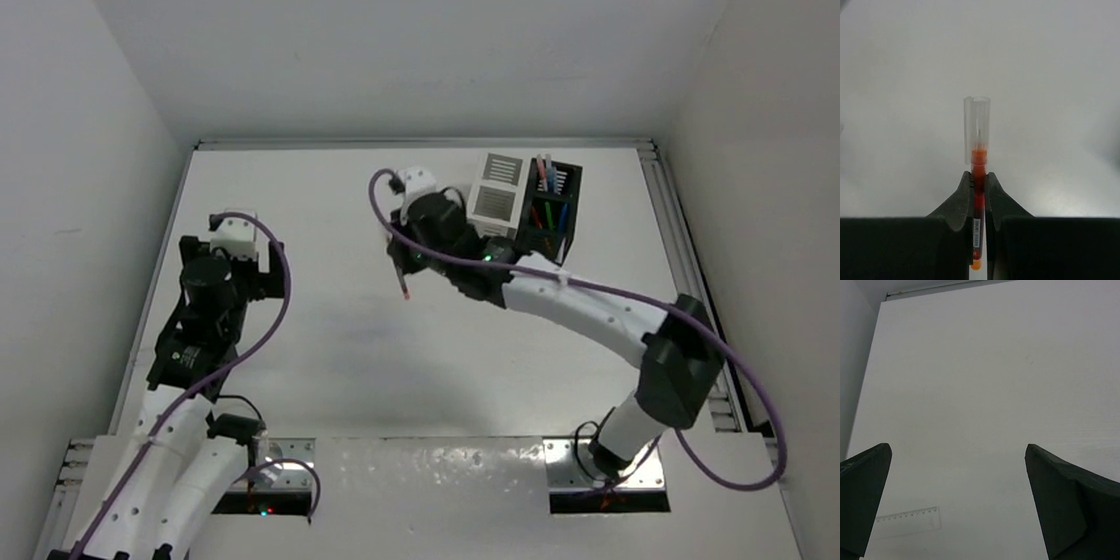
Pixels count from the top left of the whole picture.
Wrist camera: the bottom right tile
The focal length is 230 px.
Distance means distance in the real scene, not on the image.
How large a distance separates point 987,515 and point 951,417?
177 millimetres

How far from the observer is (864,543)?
0.11 meters

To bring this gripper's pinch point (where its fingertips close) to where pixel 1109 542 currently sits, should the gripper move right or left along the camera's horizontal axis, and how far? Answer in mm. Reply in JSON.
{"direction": "right", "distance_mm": 53}

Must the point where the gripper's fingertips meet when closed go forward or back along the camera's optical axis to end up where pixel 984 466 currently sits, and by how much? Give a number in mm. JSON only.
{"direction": "forward", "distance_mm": 224}

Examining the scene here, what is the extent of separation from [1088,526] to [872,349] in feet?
1.83

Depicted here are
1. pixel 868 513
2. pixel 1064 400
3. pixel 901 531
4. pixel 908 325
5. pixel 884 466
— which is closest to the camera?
pixel 868 513

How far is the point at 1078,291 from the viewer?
0.49 metres

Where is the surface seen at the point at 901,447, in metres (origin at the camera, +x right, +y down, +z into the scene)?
(-0.143, 0.049, 0.406)

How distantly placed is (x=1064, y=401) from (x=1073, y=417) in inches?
1.31

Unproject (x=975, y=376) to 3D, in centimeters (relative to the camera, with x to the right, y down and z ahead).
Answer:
(-0.9, -8.4, 44.3)

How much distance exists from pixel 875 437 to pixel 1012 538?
11.72 inches

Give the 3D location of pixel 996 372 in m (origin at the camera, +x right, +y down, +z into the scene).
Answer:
(0.031, -0.091, 0.440)

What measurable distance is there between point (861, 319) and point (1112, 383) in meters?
0.64

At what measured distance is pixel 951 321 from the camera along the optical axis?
0.51 meters

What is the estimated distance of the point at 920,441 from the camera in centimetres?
40.6

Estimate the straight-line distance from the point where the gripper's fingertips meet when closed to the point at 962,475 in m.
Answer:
0.23

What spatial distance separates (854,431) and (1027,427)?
12.93 inches

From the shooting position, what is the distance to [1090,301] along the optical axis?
1.557ft

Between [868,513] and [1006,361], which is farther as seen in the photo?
[1006,361]

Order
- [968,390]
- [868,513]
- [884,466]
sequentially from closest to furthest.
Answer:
[868,513], [884,466], [968,390]

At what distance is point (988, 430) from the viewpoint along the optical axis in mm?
396

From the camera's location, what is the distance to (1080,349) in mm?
433

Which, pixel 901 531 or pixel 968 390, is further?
pixel 968 390

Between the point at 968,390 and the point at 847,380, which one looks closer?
the point at 968,390

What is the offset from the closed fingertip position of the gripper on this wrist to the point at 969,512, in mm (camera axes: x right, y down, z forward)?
(-1, 125, 199)

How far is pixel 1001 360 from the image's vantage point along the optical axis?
44.8 centimetres

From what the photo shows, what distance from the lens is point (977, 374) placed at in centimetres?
44.5
